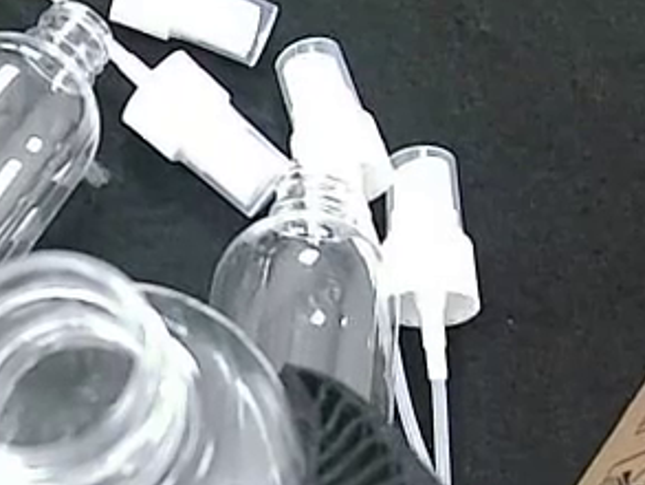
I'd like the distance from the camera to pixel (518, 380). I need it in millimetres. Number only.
245
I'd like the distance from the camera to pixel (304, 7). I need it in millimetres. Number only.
271
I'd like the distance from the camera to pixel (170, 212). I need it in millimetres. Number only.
239
